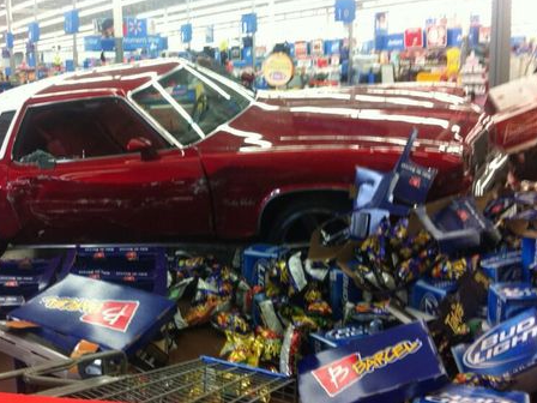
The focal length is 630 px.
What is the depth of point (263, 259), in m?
3.760
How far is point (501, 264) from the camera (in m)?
2.896
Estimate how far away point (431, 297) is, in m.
2.912
